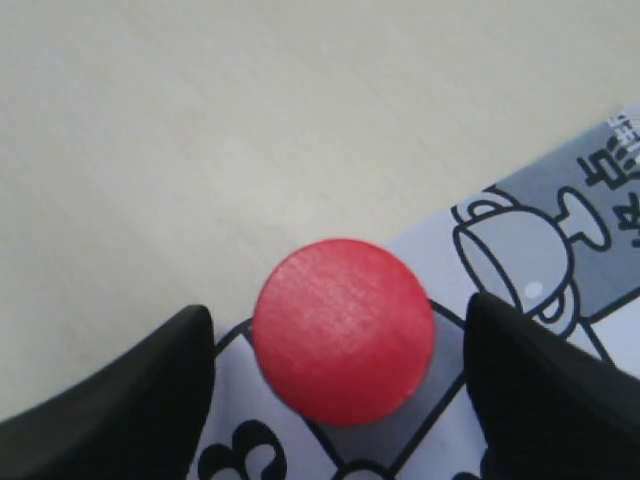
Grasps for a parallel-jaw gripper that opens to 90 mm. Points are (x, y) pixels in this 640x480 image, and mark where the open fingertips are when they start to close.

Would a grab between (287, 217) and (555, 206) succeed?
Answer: No

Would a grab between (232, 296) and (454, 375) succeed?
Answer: Yes

